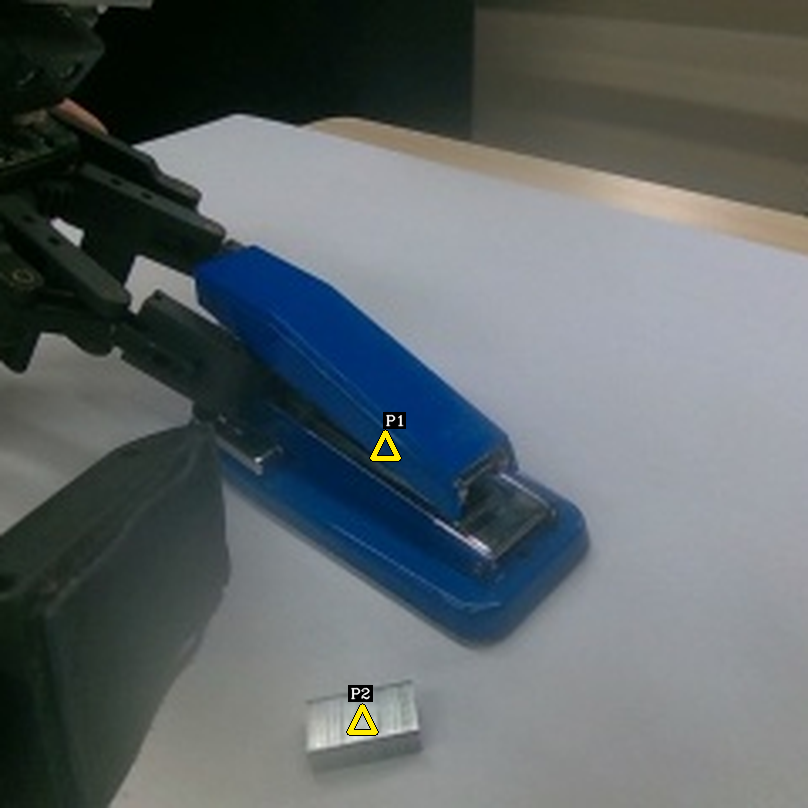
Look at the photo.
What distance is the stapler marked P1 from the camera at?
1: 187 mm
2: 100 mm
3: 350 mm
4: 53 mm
1

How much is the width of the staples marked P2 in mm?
15 mm

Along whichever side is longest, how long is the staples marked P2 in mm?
24 mm

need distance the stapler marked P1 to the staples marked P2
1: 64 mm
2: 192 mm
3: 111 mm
1

